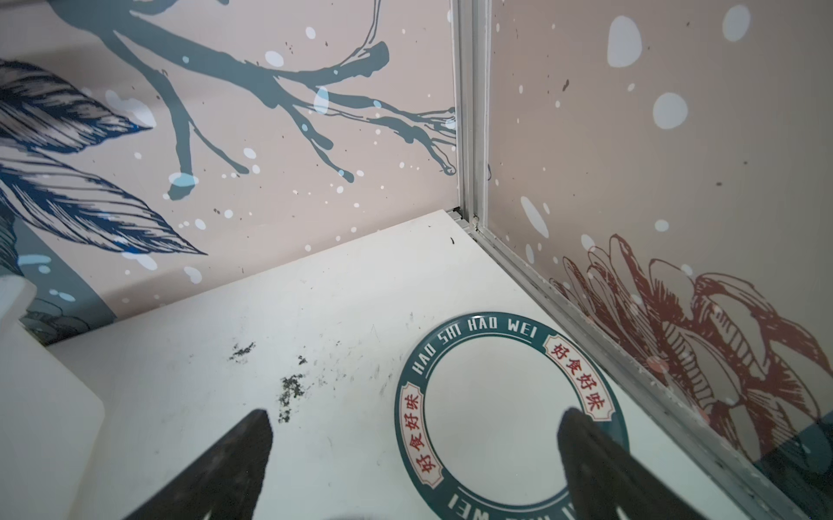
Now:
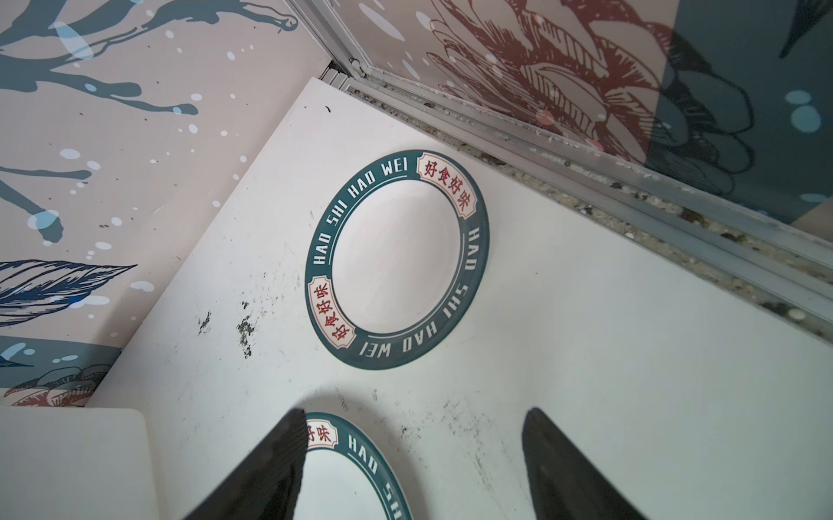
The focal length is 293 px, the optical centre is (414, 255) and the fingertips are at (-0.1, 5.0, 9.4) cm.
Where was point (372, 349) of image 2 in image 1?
[464, 509]
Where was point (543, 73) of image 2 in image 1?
[688, 338]
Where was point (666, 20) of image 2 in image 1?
out of view
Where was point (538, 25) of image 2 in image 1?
[713, 311]
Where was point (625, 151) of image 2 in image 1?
[737, 440]
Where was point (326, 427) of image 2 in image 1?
out of view
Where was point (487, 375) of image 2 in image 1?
out of view
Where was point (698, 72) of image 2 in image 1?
out of view
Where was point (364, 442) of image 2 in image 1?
out of view
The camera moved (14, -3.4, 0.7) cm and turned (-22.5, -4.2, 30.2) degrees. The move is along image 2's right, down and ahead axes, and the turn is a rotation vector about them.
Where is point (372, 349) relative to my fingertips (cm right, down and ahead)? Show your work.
In image 1: (464, 509)
Lens distortion: small
With the camera's turn undone = (464, 509) rotated by (22.5, 4.2, -30.2) degrees = (549, 309)
Disparity in x = 549 - 372 = 177 px
Pixels from centre = 549 - 414 = 135 px
Depth = (focal length × move right - pixels from centre × move ahead) / disparity = (293 × 14 - 135 × 0.7) / 177 = (4102 - 94.5) / 177 = 4007.5 / 177 = 22.6 cm
Right of the camera ≈ -3.3 cm
Down from the camera ≈ 6.9 cm
From the fingertips = (right, down, depth) - fingertips = (-3.3, 6.9, 22.6) - (-0.1, 5.0, 9.4) = (-3.2, 1.9, 13.2) cm
Between the fingers? no
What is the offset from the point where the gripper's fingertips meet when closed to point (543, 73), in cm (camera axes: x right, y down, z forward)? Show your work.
In image 1: (688, 338)
Lens distortion: small
With the camera's turn undone = (688, 338) rotated by (22.5, 4.2, -30.2) degrees = (725, 50)
Disparity in x = 725 - 543 = 182 px
Pixels from centre = 725 - 414 = 311 px
Depth = (focal length × move right - pixels from centre × move ahead) / disparity = (293 × 14 - 311 × 0.7) / 182 = (4102 - 217.7) / 182 = 3884.3 / 182 = 21.3 cm
Right of the camera ≈ 9.4 cm
Down from the camera ≈ -12.5 cm
From the fingertips = (right, down, depth) - fingertips = (9.4, -12.5, 21.3) - (-0.1, 5.0, 9.4) = (9.5, -17.5, 11.9) cm
Between the fingers? no
